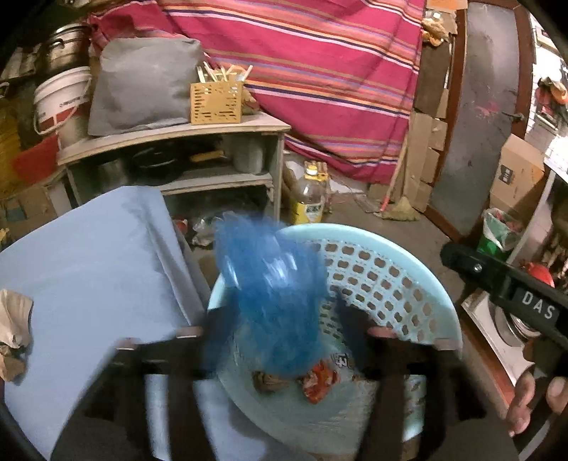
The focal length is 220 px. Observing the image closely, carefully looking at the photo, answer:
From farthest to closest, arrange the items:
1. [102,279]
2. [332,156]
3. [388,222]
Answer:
[388,222]
[332,156]
[102,279]

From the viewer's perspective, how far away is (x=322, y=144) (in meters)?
1.07

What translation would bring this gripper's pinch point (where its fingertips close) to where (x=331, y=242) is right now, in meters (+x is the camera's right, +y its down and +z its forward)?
(0.062, -0.023, 0.150)

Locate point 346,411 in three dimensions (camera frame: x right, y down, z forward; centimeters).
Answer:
(10.1, 29.1, 25.5)

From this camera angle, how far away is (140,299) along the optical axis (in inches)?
6.91

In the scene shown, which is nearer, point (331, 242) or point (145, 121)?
point (331, 242)

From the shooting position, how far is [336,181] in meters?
1.36

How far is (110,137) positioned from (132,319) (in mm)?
728

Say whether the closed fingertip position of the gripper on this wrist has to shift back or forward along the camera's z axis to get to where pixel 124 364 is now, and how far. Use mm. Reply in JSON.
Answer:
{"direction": "back", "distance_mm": 79}

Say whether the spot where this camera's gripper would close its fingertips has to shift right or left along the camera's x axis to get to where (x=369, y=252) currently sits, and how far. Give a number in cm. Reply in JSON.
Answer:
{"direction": "right", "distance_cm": 11.2}

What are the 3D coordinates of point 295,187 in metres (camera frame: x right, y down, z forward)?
(0.051, -0.213, 1.018)

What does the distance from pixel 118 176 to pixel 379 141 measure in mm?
1353

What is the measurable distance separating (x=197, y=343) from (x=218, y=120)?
0.63 metres

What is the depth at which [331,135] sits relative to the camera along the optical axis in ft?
3.43

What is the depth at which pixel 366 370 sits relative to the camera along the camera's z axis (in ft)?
0.21

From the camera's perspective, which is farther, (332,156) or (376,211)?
(376,211)

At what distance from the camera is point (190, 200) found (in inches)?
34.65

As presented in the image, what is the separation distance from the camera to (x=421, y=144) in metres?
1.21

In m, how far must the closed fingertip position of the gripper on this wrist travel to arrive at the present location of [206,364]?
0.07

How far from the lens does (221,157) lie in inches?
29.54

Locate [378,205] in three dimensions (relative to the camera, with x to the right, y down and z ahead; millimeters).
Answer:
(649, -188, 1401)

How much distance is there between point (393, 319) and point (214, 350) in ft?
0.89

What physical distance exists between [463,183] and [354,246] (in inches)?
54.19

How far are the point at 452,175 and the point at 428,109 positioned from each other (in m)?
0.48

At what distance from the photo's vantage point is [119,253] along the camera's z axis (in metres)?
0.22

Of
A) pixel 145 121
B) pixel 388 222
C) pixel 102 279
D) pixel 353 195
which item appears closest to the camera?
pixel 102 279
